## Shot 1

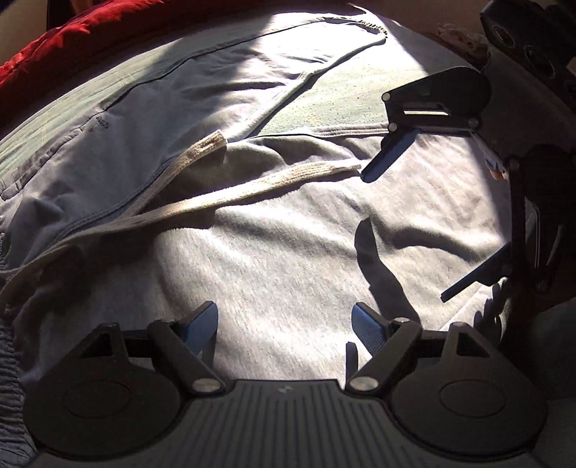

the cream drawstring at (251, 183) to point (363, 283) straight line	120mm
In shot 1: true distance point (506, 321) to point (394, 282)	134mm
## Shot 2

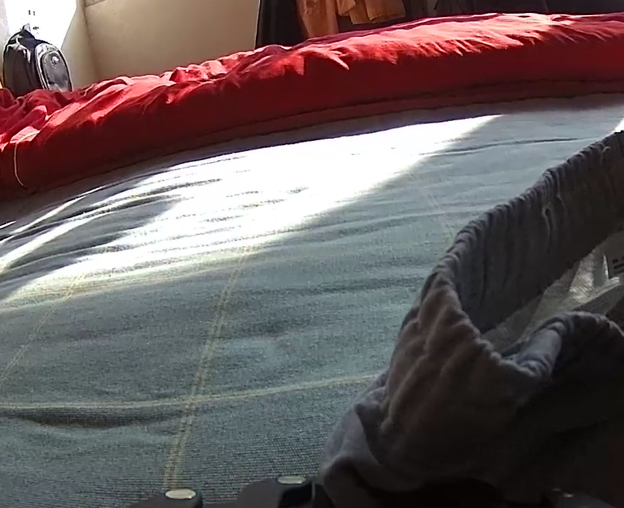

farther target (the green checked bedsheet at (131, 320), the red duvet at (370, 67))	the red duvet
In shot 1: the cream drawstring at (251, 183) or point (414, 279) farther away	the cream drawstring at (251, 183)
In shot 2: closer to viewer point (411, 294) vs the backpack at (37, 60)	point (411, 294)
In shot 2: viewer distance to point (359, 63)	800mm
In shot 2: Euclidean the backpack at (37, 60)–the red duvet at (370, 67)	1305mm
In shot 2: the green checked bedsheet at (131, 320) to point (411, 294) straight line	191mm
